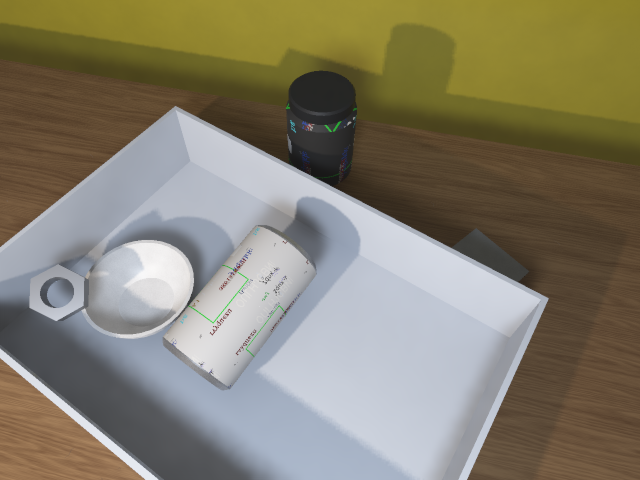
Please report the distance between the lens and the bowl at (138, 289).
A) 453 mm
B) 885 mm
A)
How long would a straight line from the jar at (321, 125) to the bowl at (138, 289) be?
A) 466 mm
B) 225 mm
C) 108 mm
B)
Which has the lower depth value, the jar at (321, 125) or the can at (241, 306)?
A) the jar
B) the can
B)
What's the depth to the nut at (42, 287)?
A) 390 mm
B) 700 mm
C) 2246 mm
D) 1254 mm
A)
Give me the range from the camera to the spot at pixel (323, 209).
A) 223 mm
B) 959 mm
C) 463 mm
C)
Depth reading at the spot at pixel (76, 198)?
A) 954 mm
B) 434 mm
B)
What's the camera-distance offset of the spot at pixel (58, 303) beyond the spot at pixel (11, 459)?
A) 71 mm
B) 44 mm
A)
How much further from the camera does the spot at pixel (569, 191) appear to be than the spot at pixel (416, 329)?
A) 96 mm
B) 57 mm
A)
